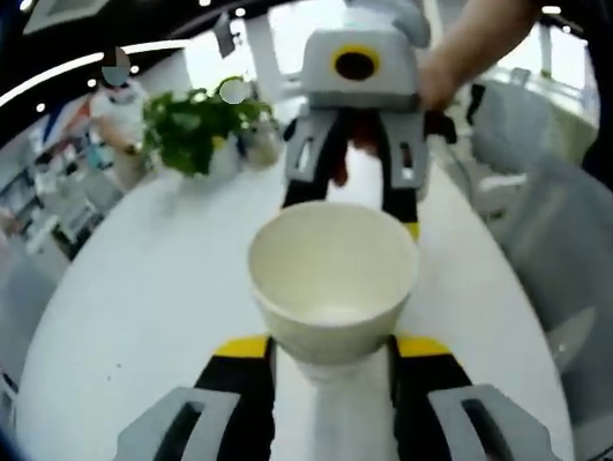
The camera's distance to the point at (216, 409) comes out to five centimetres.
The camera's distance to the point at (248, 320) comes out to thirty centimetres.
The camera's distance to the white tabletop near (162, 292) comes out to thirty-seven centimetres.
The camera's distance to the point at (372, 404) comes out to nineteen centimetres.
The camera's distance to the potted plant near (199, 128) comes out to fifty-one centimetres.
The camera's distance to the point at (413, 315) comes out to twenty-five centimetres.
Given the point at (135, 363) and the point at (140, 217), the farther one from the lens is the point at (140, 217).
